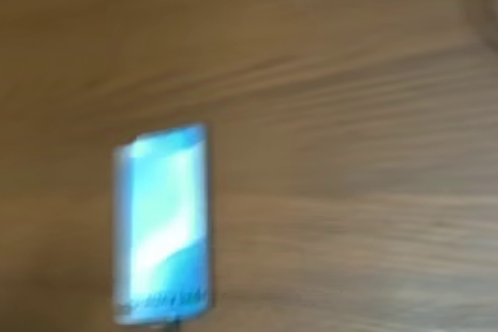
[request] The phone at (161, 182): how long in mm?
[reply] 161 mm.
